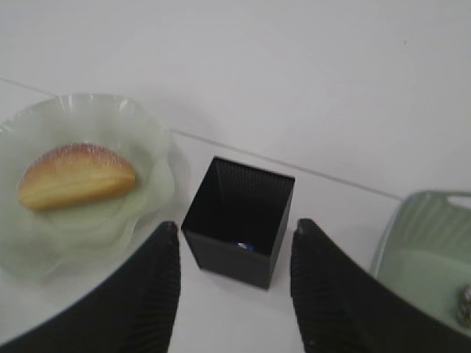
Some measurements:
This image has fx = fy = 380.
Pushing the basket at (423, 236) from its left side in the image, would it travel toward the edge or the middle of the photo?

the edge

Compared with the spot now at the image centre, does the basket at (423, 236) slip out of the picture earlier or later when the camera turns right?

later

